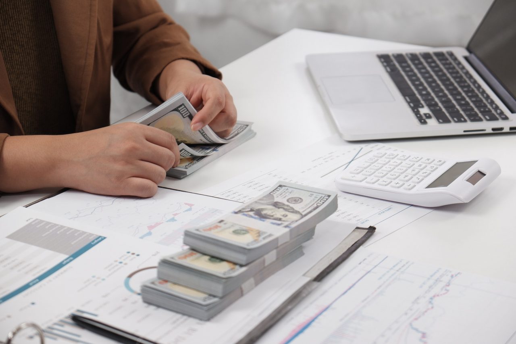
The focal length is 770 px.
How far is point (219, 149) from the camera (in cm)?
97.6
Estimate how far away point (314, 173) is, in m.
0.917
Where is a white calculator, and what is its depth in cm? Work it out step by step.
Pixel: (417, 178)
Edges: (336, 178), (494, 178)
Size in pixels = 494 − 336 = 158 px
True size ≈ 17.6 cm
Depth = focal length × true size / size in pixels = 770 × 17.6 / 158 = 85.8 cm
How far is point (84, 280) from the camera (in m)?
0.717
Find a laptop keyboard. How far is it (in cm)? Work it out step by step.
Pixel: (440, 88)
Edges: (377, 55), (506, 119)
Size in pixels = √((506 − 377)² + (119 − 55)²) = 144 px
True size ≈ 20.4 cm
Depth = focal length × true size / size in pixels = 770 × 20.4 / 144 = 109.1 cm
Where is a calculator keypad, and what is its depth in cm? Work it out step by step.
Pixel: (392, 169)
Edges: (341, 176), (445, 161)
Size in pixels = √((445 − 341)² + (176 − 161)²) = 105 px
True size ≈ 11.9 cm
Depth = focal length × true size / size in pixels = 770 × 11.9 / 105 = 87.3 cm
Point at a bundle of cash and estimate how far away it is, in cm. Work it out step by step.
Pixel: (203, 299)
Edges: (144, 301), (302, 255)
Size in pixels = √((302 − 144)² + (301 − 255)²) = 165 px
True size ≈ 14.4 cm
Depth = focal length × true size / size in pixels = 770 × 14.4 / 165 = 67.2 cm
